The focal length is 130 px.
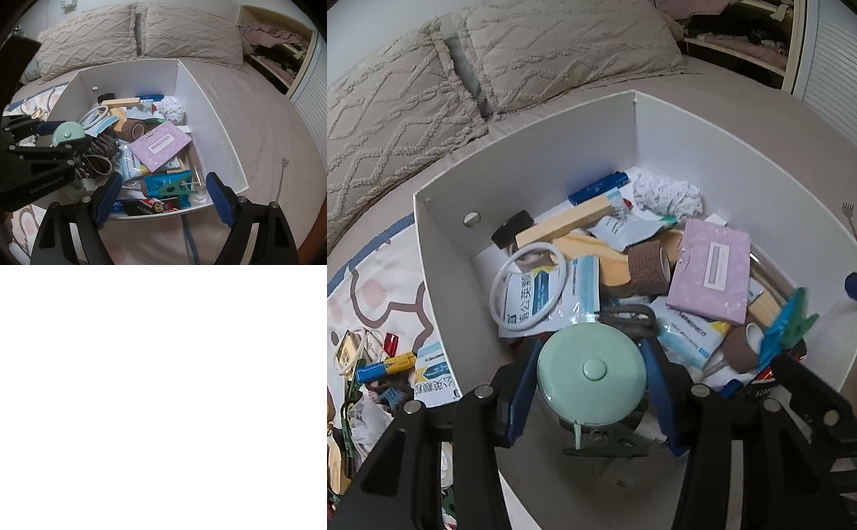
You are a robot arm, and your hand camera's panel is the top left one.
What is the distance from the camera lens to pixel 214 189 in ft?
0.299

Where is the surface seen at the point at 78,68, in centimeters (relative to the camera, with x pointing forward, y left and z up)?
(50.1, 48.4, 40.8)

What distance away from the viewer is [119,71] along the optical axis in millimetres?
262

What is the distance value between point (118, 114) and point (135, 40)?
1.802ft

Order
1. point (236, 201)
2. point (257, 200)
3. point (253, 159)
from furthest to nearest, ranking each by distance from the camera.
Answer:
1. point (253, 159)
2. point (257, 200)
3. point (236, 201)

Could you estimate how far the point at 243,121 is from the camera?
0.331 metres

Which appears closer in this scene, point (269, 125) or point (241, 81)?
point (269, 125)

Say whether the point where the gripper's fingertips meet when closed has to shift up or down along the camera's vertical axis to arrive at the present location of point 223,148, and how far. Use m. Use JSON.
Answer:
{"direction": "up", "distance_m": 0.027}

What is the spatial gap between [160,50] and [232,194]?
0.692 m

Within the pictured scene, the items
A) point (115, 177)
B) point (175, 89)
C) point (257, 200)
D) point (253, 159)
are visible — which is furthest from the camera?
point (175, 89)

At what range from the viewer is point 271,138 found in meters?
0.304

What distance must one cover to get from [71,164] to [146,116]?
182 mm

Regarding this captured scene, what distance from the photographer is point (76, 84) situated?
223mm

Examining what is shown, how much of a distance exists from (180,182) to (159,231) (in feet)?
0.292

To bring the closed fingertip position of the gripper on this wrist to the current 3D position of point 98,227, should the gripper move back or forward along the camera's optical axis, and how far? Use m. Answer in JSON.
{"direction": "back", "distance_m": 0.077}

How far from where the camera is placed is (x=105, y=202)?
2.83 inches

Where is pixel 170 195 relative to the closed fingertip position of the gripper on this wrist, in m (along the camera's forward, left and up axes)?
(0.031, -0.007, -0.039)

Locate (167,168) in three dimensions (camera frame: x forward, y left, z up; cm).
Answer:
(19.4, -0.3, -4.3)

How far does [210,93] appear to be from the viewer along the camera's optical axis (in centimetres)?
39.9

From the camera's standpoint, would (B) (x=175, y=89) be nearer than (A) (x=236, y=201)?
No

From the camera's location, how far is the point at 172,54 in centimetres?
56.5

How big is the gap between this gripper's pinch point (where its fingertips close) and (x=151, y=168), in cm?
5.7

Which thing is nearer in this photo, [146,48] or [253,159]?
[253,159]

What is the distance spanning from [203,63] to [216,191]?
2.315 ft

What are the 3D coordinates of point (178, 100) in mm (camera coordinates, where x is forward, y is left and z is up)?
(313, -35, 102)

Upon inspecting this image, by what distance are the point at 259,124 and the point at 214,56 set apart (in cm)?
50.8

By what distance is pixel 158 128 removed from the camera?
233 millimetres
